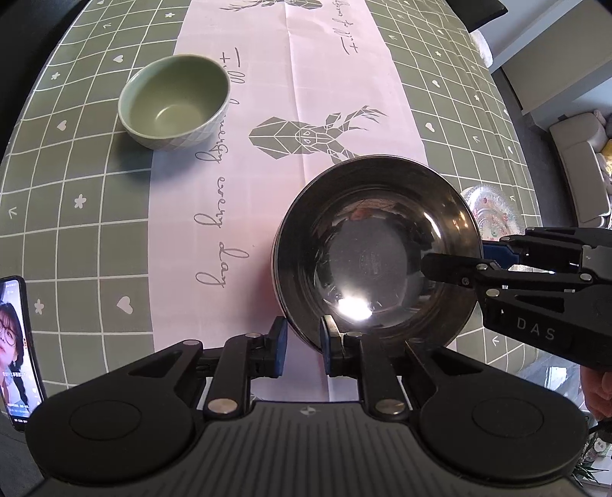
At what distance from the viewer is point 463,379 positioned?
0.207ft

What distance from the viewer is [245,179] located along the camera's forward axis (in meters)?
0.247

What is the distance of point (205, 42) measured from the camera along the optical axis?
262mm

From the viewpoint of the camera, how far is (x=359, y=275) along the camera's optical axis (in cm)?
17.2

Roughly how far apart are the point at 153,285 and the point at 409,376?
206mm

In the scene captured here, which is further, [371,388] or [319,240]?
[319,240]

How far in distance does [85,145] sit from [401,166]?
0.290m

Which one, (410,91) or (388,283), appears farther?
(410,91)

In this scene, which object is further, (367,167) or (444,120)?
(444,120)

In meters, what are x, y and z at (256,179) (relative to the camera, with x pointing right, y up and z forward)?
(-0.046, 0.069, 0.250)

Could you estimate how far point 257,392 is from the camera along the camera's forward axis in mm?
220

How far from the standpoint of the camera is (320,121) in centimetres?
27.9

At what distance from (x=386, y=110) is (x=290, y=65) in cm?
12.8

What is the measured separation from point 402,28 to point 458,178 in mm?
311

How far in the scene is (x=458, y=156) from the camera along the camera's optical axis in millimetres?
331

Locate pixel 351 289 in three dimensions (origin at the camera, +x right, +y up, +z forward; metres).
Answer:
(0.027, -0.020, 0.171)

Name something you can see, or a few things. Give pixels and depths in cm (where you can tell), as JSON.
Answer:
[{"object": "sofa", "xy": [577, 152]}, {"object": "pink runner", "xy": [237, 161], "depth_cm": 24.8}]

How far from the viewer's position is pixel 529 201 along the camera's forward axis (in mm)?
372
